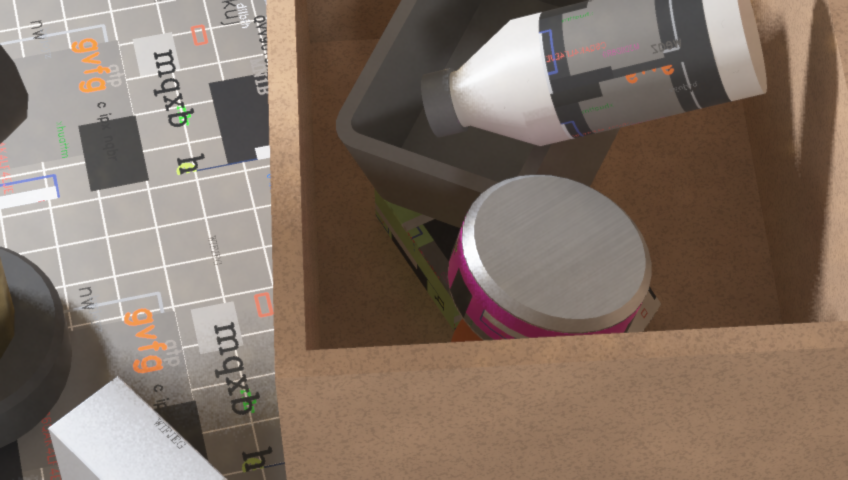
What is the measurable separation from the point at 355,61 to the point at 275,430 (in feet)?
0.793

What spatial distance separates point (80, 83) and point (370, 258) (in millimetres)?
205

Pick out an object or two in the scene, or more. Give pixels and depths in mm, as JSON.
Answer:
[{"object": "bottle", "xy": [600, 69], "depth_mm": 1029}]

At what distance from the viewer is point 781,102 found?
3.810 ft

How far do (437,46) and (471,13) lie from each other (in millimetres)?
32

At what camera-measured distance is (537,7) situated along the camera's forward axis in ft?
3.897

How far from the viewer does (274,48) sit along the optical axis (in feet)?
3.348

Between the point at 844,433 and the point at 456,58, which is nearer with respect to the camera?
the point at 844,433

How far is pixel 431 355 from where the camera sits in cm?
92.3

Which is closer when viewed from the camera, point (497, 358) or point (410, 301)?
point (497, 358)

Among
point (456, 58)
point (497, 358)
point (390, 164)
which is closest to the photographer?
point (497, 358)

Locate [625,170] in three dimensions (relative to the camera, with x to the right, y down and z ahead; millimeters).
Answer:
(108, -37, 1254)

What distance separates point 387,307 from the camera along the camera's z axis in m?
1.202

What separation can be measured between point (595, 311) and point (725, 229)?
0.833ft

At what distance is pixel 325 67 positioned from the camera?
4.266 ft

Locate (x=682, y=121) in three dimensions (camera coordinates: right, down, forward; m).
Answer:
(0.141, -0.064, 1.274)

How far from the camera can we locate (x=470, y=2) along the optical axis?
3.904 feet

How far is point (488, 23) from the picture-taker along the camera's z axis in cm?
119.3
